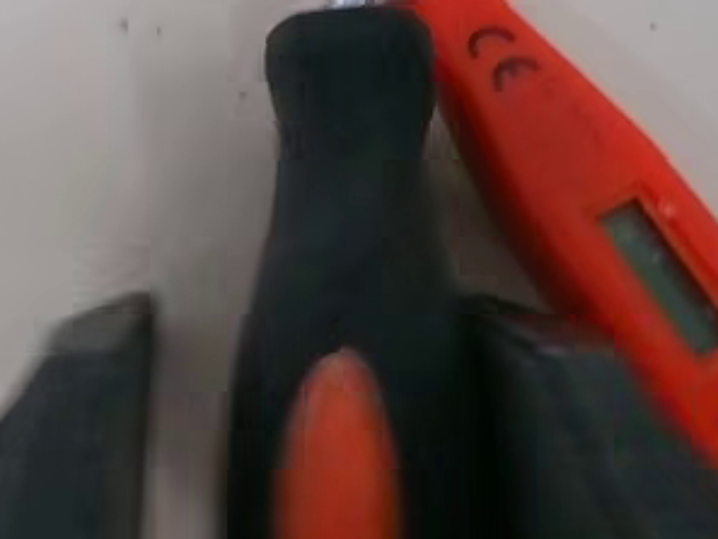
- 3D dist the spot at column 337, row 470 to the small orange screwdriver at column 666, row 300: 0.04 m
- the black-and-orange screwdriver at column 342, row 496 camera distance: 0.08 m
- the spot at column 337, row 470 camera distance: 0.08 m
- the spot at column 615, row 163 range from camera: 0.10 m
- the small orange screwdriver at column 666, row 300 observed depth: 0.09 m
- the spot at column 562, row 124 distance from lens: 0.10 m
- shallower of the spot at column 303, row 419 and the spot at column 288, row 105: the spot at column 303, row 419
